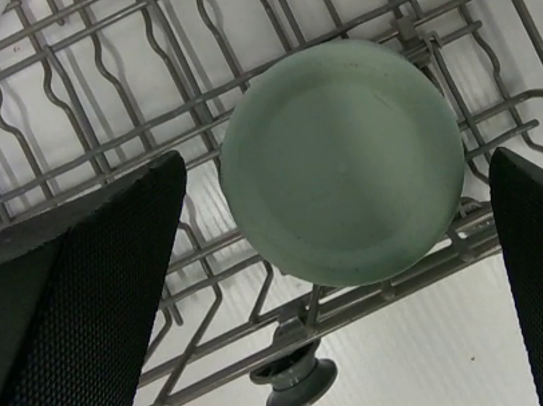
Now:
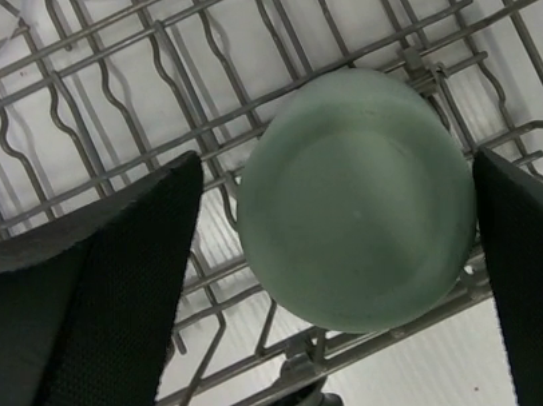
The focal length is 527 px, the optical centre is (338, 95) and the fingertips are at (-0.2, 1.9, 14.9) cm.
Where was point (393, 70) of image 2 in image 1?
[387, 40]
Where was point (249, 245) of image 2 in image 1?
[234, 200]
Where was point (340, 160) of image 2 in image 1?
[324, 113]
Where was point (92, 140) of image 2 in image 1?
[87, 115]
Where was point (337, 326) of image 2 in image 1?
[323, 279]
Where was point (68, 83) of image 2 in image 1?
[62, 57]
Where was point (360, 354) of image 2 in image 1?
[352, 316]
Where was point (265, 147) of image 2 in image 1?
[248, 103]
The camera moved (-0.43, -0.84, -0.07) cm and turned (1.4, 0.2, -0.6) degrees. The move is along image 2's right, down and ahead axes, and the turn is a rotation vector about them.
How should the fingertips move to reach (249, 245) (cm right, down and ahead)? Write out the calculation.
Match in image 1: (234, 200)
Lens distortion: small
Without the rotation = (234, 200) rotated by (-1.4, -0.2, 0.6) degrees = (230, 212)
Shift in y = 212 - 245 = -33 px
Pixels from centre = 212 - 95 = 117 px
Depth = (focal length * move down - pixels from centre * move ahead) / shift = (527 * (-0.84) - 117 * (-0.07)) / (-33) = (-442.68 - (-8.19)) / (-33) = -434.49 / (-33) = 13.2 cm
Right of the camera = (x - centre x) * depth / focal length = (249 - 338) * 13.2 / 527 = -2.2 cm
Down from the camera = (y - centre y) * depth / focal length = (245 - 95) * 13.2 / 527 = 3.8 cm
Offset = (right, down, depth) - fingertips = (-2.2, 3.8, 13.2) - (-0.2, 1.9, 14.9) = (-2.0, 1.9, -1.7) cm
If I closed now, would that point be between the fingertips? maybe
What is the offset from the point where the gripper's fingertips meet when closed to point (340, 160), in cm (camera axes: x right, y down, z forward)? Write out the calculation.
Match in image 1: (324, 113)
Lens distortion: small
Without the rotation = (324, 113) rotated by (-1.4, -0.2, 0.6) degrees = (322, 126)
Shift in y = 126 - 160 = -34 px
Pixels from centre = 126 - 95 = 31 px
Depth = (focal length * move down - pixels from centre * move ahead) / shift = (527 * (-0.84) - 31 * (-0.07)) / (-34) = (-442.68 - (-2.17)) / (-34) = -440.51 / (-34) = 13.0 cm
Right of the camera = (x - centre x) * depth / focal length = (340 - 338) * 13.0 / 527 = 0.0 cm
Down from the camera = (y - centre y) * depth / focal length = (160 - 95) * 13.0 / 527 = 1.6 cm
Offset = (right, down, depth) - fingertips = (0.0, 1.6, 13.0) - (-0.2, 1.9, 14.9) = (0.2, -0.3, -1.9) cm
If I closed now, would that point be between the fingertips? maybe
